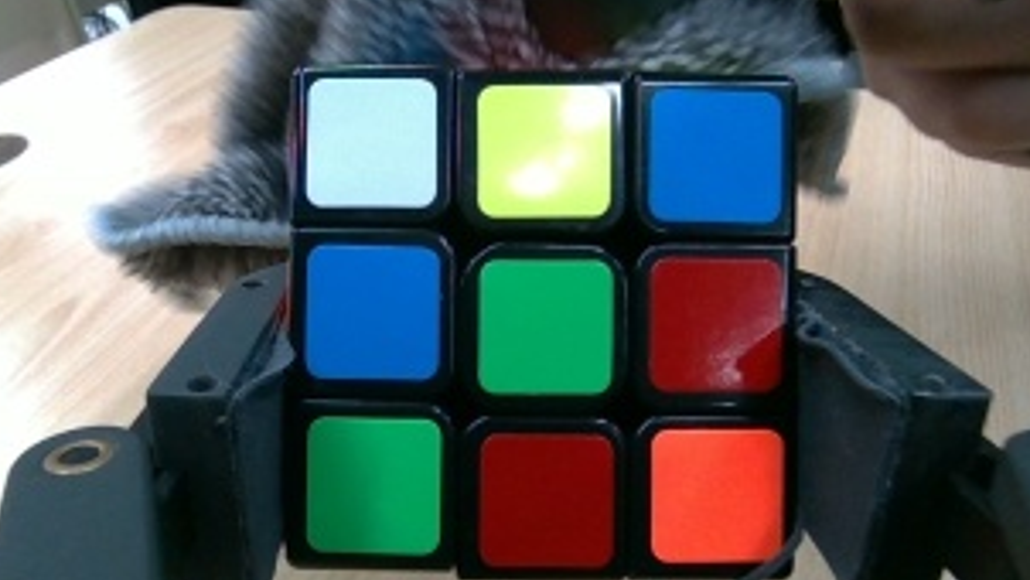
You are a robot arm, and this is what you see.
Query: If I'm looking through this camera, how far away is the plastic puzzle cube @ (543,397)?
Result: 9 centimetres
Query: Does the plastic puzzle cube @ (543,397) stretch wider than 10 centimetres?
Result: no
